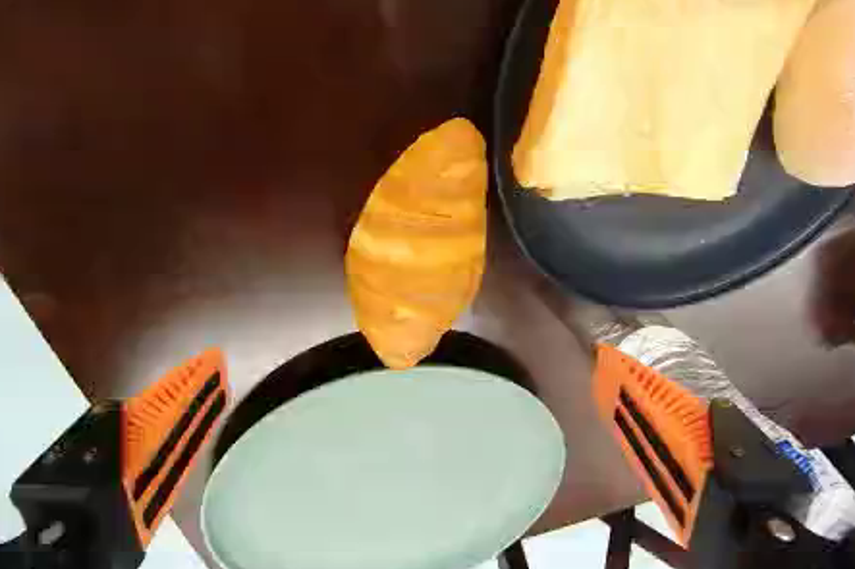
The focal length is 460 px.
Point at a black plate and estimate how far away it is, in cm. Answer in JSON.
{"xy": [632, 251], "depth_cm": 27.9}
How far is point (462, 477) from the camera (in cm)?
35.1
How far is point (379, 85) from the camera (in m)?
0.21
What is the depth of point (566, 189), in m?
0.23
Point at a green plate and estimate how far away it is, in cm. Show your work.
Location: (386, 481)
Edges: (206, 541), (556, 425)
Span in pixels = sqrt((556 - 206)^2 + (541 - 425)^2) = 369 px
Actual span ≈ 25.3 cm
Depth = focal length * actual span / span in pixels = 460 * 25.3 / 369 = 31.5 cm
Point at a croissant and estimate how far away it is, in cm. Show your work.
Location: (417, 236)
Edges: (350, 241), (485, 244)
Span in pixels = sqrt((485 - 350)^2 + (244 - 241)^2) = 135 px
Actual span ≈ 6.4 cm
Depth = focal length * actual span / span in pixels = 460 * 6.4 / 135 = 21.8 cm
